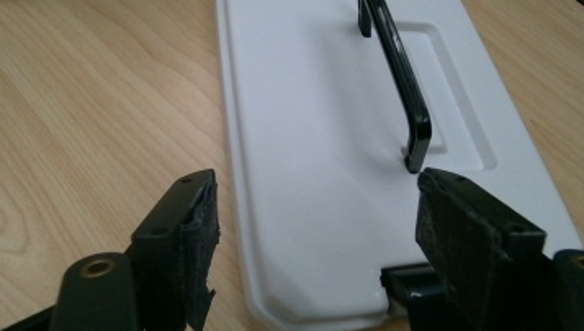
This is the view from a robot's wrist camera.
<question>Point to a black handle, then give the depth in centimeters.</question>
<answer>(395, 71), 16 cm</answer>
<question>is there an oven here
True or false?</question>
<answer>False.</answer>
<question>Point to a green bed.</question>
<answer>Not found.</answer>
